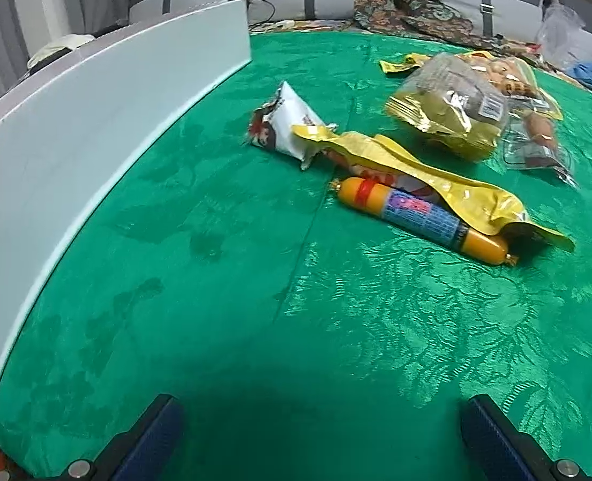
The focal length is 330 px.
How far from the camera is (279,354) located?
124 mm

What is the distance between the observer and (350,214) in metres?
0.176

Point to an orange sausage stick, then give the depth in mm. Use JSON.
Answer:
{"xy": [424, 220], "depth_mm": 155}

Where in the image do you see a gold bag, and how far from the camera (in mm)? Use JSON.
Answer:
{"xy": [456, 111], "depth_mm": 182}

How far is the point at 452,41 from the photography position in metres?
0.839

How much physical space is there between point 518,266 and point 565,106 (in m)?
0.404

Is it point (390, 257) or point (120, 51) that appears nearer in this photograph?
point (390, 257)

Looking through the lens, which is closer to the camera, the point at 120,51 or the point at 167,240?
the point at 167,240

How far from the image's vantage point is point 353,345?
124 millimetres

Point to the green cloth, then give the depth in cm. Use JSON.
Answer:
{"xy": [263, 309], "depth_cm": 13.9}

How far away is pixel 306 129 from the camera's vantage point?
196 mm

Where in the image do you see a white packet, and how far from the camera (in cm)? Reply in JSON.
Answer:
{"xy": [287, 124], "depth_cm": 20.5}

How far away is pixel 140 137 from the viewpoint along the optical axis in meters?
0.249

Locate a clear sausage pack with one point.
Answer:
[539,140]

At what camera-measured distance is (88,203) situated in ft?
0.671

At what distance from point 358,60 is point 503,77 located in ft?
0.660

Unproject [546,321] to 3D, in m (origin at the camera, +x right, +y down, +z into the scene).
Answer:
(0.119, 0.033, 0.120)

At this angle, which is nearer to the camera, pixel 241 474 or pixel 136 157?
pixel 241 474

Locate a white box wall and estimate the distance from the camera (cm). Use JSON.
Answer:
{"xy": [49, 175], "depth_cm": 16.4}

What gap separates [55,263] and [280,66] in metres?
0.350

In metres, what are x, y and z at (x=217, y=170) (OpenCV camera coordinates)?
(-0.054, -0.049, 0.220)

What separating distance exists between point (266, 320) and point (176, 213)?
98mm

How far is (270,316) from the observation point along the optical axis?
13.7 cm
